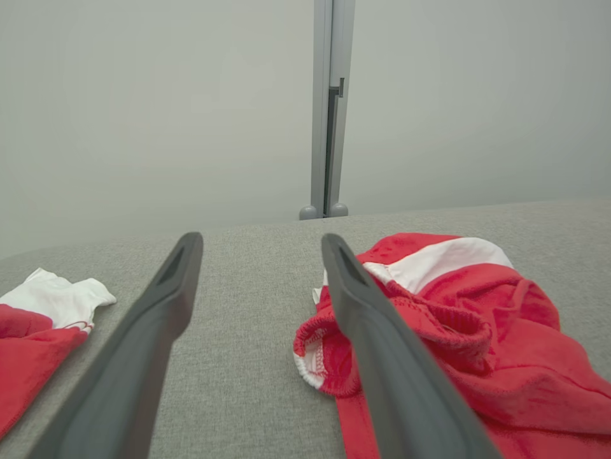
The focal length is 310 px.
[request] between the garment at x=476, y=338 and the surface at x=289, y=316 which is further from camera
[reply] The surface at x=289, y=316
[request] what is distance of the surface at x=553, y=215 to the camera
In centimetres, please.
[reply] 41.2 cm
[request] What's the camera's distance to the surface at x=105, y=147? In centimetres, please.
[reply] 54.2 cm
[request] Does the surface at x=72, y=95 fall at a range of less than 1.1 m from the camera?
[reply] Yes
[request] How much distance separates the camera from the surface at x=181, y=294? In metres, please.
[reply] 0.078 m
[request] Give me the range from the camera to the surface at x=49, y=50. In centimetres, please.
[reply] 44.6 cm
